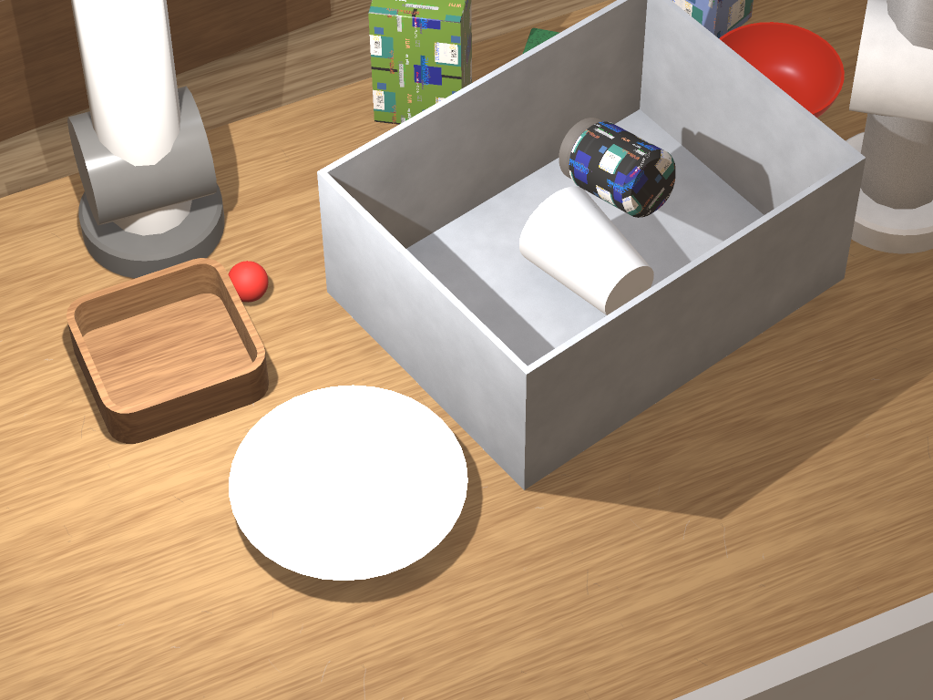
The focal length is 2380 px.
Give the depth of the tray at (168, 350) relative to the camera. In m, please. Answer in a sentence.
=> In camera coordinates, the tray at (168, 350) has a depth of 2.2 m.
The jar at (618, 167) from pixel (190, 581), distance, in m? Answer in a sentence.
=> Pixel (190, 581) lies at a distance from the jar at (618, 167) of about 0.5 m.
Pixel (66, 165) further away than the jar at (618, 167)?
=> Yes.
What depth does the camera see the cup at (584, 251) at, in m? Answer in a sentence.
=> The cup at (584, 251) is at a depth of 2.2 m.
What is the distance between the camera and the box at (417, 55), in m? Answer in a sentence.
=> The range from the camera to the box at (417, 55) is 2.3 m.
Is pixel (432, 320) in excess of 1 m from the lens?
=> Yes.
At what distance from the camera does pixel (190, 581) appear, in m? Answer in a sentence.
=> In this image, the depth of pixel (190, 581) is roughly 2.1 m.
